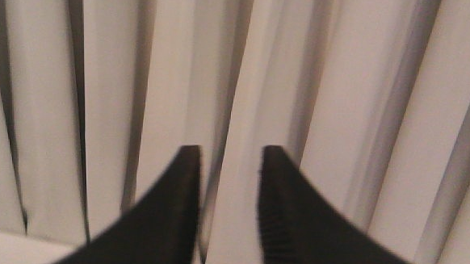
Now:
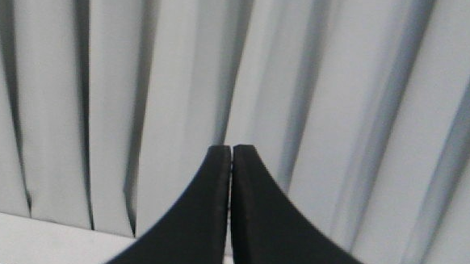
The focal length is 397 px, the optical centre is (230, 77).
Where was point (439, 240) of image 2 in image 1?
[445, 252]
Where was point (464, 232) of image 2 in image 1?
out of view
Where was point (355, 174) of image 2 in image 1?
[358, 185]
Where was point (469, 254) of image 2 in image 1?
out of view
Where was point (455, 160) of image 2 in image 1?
[462, 170]
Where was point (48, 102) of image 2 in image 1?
[42, 111]
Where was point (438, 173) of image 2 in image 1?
[443, 184]
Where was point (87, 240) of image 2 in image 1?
hidden
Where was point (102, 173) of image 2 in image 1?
[98, 183]
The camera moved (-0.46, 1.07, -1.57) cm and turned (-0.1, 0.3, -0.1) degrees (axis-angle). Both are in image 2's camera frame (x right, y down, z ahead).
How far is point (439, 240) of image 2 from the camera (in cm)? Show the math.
Same point in image 1: (445, 252)
Lens distortion: small
Without the rotation = (445, 252) rotated by (0.1, -0.3, 0.1) degrees = (442, 251)
Parallax in y = 251 - 240 = 11 px
Pixels from centre = 251 - 77 = 174 px
Depth = (focal length × move down - pixels from centre × move ahead) / parallax = (397 × 1.07 - 174 × (-1.57)) / 11 = (424.79 - (-273.18)) / 11 = 697.97 / 11 = 63.5 cm
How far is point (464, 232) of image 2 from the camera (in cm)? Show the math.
Same point in image 1: out of view, so can't triangulate
Depth ≈ 59.7 cm
